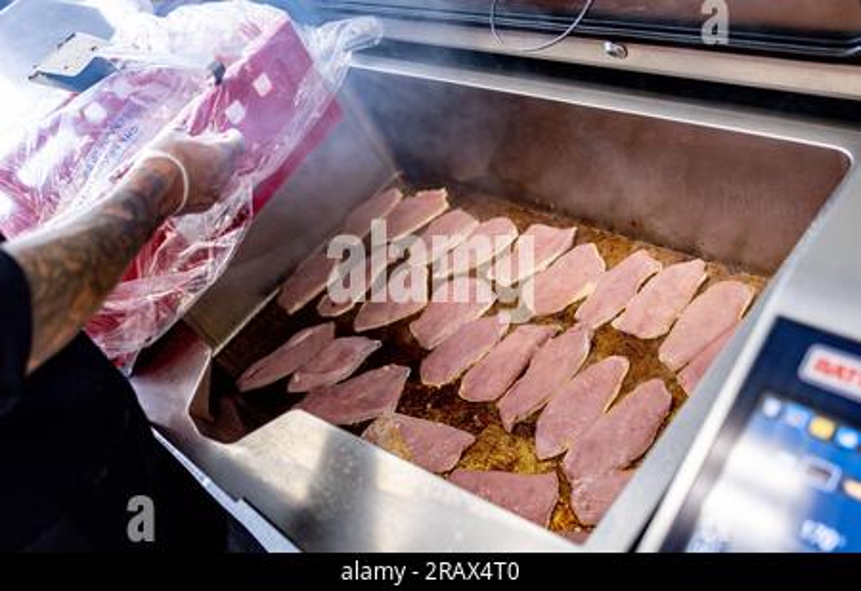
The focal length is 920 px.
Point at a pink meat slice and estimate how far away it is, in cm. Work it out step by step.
Pixel: (513, 492)
Edge pixels: (448, 477), (555, 502)
Apparent size = sqrt((555 - 448)^2 + (502 - 477)^2) = 110 px
Physical size ≈ 12.3 cm
Distance = focal length * physical size / apparent size = 920 * 12.3 / 110 = 102.9 cm
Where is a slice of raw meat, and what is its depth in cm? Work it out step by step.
Pixel: (419, 440)
Edge pixels: (366, 429), (463, 450)
Apparent size = sqrt((463 - 366)^2 + (450 - 429)^2) = 99 px
Physical size ≈ 12.2 cm
Distance = focal length * physical size / apparent size = 920 * 12.2 / 99 = 113.4 cm
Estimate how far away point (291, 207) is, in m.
1.413
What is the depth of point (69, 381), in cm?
89.1
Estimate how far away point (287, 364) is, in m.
1.320
